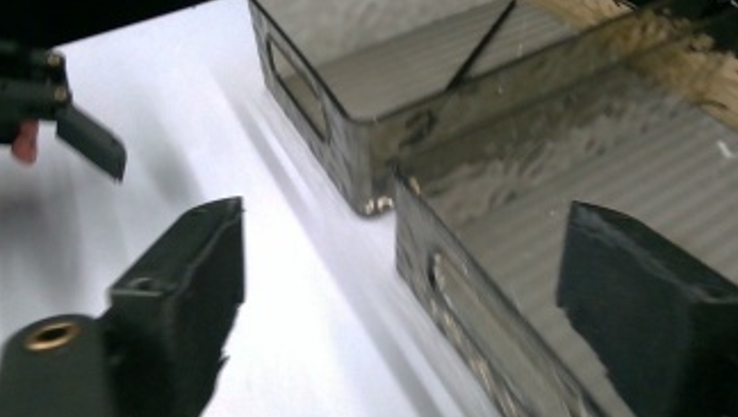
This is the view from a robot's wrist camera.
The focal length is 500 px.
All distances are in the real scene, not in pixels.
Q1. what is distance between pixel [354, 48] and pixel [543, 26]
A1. 155 millimeters.

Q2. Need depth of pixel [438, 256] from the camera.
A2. 198 millimeters.

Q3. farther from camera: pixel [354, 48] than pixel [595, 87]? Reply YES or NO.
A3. YES.

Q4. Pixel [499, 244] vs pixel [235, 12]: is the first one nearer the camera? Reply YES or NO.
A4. YES.

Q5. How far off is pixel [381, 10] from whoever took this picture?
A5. 376 millimeters.

